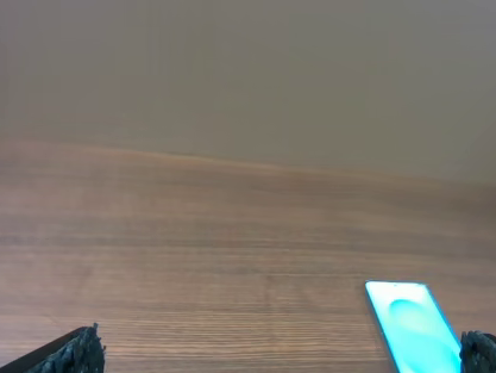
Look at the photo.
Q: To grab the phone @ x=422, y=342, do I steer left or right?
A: right
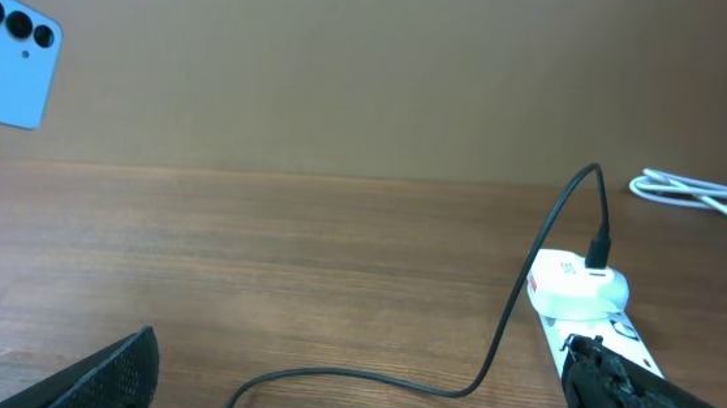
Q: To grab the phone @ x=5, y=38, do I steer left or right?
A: left
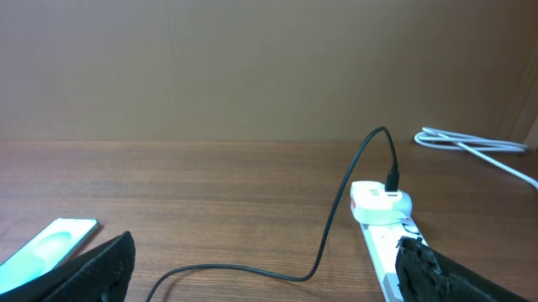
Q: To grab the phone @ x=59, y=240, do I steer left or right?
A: left
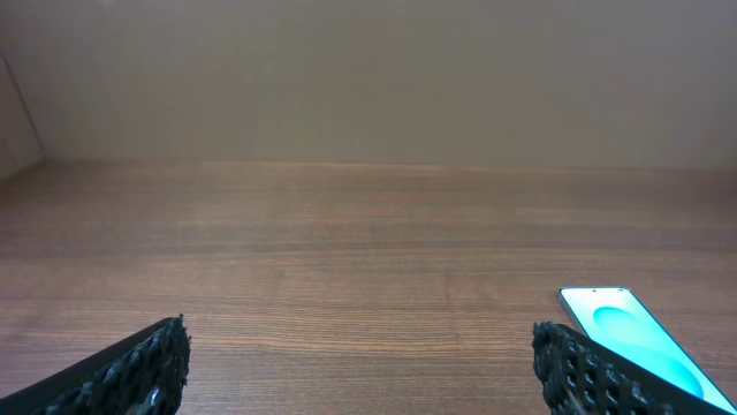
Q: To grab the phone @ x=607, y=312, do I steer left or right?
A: right
